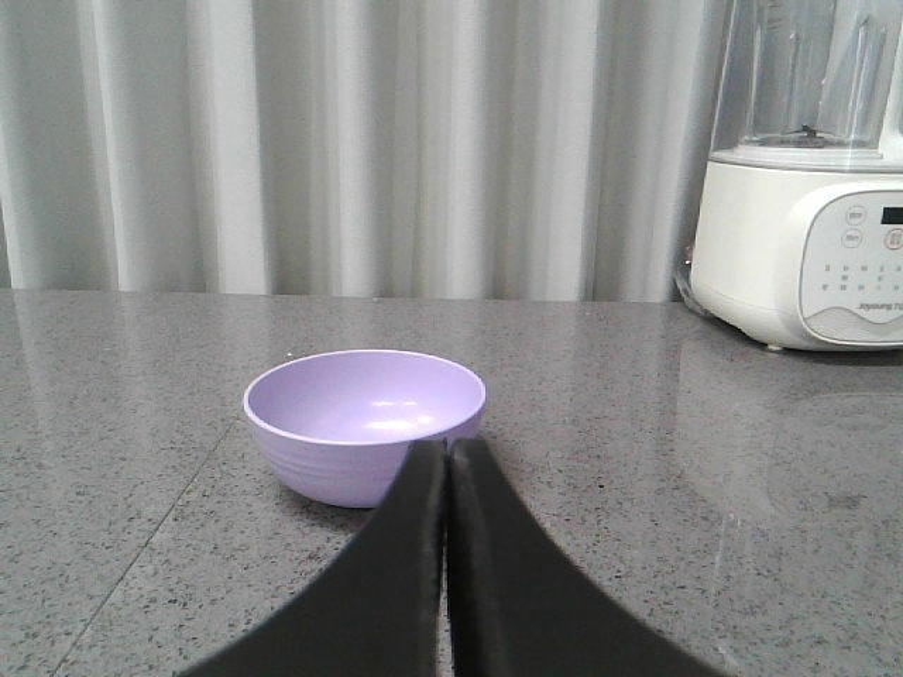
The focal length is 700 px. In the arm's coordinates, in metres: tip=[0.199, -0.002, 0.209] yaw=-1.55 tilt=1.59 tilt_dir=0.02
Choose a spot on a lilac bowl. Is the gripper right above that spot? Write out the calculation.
Lilac bowl: pixel (336, 416)
Spot straight below the gripper: below the picture
Gap right in the picture: about -0.066 m
Gap up in the picture: about 0.282 m
Picture right, in the arm's axes = (cos(yaw), sin(yaw)) = (cos(-1.55), sin(-1.55)) = (0.021, -1.000)
Picture up, in the arm's axes = (-sin(yaw), cos(yaw)) = (1.000, 0.021)
Move = gap right * picture right + gap up * picture up = -0.066 * (0.021, -1.000) + 0.282 * (1.000, 0.021) = (0.281, 0.072) m
Goal = tip + move = (0.199, -0.002) + (0.281, 0.072) = (0.480, 0.070) m
Length of the move = sqrt(0.281^2 + 0.072^2) = 0.290 m
Lined up (within 0.02 m)? 0.290 >= 0.02, so no
